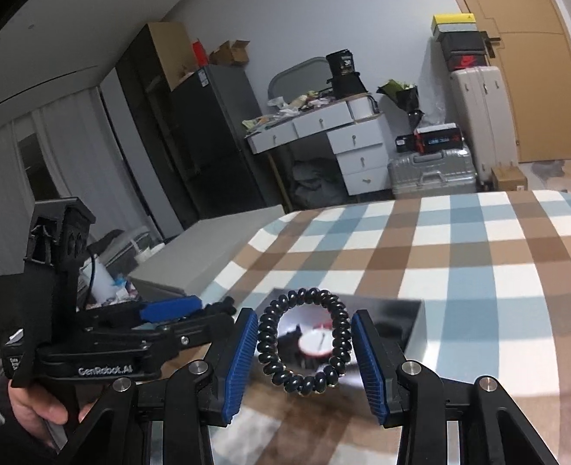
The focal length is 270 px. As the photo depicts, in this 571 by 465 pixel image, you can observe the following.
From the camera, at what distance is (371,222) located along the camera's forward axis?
1.709 feet

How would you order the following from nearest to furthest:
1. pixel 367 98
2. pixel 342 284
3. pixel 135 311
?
pixel 135 311
pixel 342 284
pixel 367 98

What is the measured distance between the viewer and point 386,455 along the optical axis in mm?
143

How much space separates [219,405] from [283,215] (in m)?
0.650

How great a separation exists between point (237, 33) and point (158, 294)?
2391 mm

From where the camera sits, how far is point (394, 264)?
368 mm

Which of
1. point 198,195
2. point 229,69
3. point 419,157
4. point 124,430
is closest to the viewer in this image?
point 124,430

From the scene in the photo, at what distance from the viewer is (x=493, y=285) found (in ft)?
0.796

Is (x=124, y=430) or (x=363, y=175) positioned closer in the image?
(x=124, y=430)

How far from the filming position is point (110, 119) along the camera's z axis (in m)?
2.574

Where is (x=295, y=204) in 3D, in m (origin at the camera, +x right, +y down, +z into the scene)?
(0.076, -0.224, 2.138)

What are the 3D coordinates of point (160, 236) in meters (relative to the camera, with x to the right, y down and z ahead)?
(-1.589, 0.036, 3.113)

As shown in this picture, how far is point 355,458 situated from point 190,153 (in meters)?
2.445

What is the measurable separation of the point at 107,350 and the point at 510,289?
37.5 cm

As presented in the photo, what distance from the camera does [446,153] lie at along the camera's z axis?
3.641 feet

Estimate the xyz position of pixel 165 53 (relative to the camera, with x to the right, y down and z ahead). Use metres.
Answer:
(-1.166, -1.703, 1.927)

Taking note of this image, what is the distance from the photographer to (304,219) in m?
0.672

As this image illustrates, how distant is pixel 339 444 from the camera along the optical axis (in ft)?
0.555

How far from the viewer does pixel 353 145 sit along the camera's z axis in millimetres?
1584

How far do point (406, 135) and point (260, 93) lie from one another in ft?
4.547

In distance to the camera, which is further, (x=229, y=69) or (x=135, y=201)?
(x=135, y=201)

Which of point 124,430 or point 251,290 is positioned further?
point 251,290

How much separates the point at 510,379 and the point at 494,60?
2098 mm
